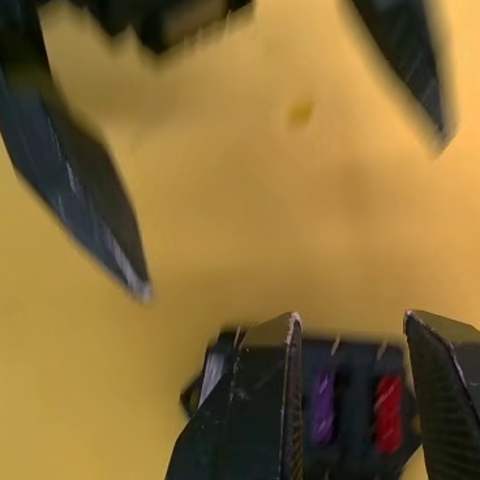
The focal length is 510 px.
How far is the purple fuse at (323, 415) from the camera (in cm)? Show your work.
Actual size ≈ 2.3 cm
Edges: (322, 444), (325, 374)
Size in pixels = √((325 - 322)² + (444 - 374)²) = 70 px
Depth = focal length × actual size / size in pixels = 510 × 2.3 / 70 = 16.8 cm
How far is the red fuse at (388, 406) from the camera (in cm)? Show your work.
Actual size ≈ 2.5 cm
Edges: (388, 376), (388, 453)
Size in pixels = 453 - 376 = 77 px
Depth = focal length × actual size / size in pixels = 510 × 2.5 / 77 = 16.6 cm
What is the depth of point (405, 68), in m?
0.124
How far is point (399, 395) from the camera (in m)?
0.172
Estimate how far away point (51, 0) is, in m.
0.124
